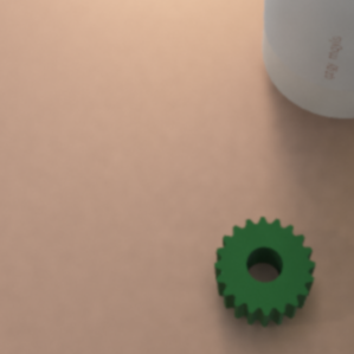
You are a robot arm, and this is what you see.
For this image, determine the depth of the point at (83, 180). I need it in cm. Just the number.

19.1

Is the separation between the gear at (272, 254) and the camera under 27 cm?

yep

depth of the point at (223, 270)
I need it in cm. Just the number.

16.5

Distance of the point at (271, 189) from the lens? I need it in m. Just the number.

0.186

